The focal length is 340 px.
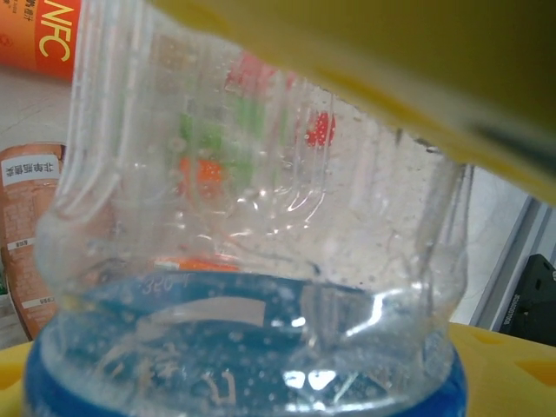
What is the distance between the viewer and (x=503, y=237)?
0.411 metres

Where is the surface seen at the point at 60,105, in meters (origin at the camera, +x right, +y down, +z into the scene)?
(-0.163, -0.080, 0.259)

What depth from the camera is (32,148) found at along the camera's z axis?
18.0cm

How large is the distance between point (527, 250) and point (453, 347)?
43.5 cm

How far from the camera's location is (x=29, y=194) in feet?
0.574

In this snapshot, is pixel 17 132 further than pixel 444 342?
Yes

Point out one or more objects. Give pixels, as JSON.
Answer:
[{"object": "blue label", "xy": [252, 343]}]

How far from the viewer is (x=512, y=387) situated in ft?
0.204

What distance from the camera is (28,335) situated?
7.01 inches

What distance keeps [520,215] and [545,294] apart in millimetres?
105

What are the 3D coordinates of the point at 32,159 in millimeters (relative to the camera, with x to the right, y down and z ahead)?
(-126, -26, 177)

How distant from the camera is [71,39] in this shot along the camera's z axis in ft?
0.740

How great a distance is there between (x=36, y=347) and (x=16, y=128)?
231 millimetres

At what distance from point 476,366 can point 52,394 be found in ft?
0.279

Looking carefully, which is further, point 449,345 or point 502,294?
point 502,294

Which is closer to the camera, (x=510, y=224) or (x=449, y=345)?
(x=449, y=345)

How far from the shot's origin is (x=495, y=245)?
15.74 inches

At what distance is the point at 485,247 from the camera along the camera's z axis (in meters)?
0.391
